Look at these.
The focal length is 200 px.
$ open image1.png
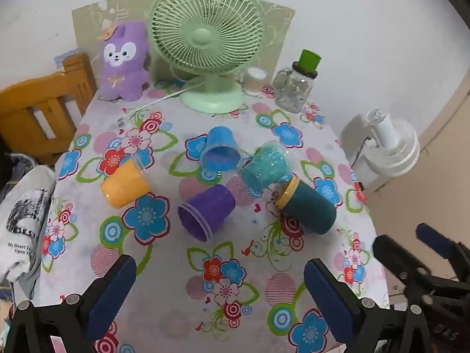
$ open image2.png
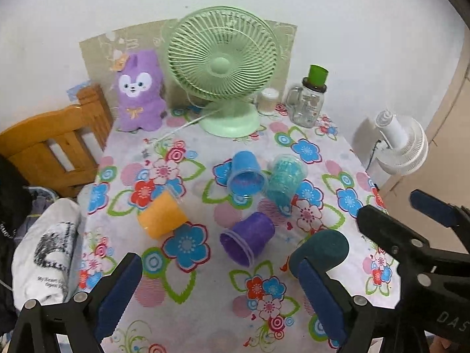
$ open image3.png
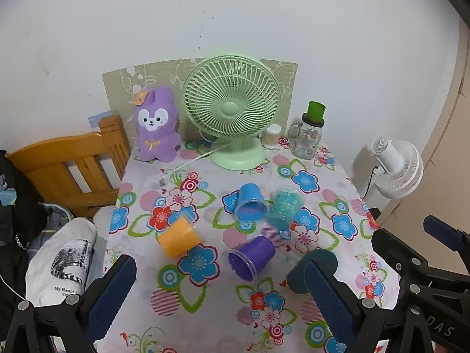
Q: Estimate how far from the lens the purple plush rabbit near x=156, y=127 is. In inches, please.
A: approximately 20.8 inches
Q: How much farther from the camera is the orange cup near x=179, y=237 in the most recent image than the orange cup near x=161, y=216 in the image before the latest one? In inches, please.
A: 2.3 inches
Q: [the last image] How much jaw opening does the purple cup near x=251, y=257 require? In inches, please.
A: approximately 2.3 inches
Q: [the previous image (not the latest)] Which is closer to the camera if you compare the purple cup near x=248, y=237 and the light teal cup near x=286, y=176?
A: the purple cup
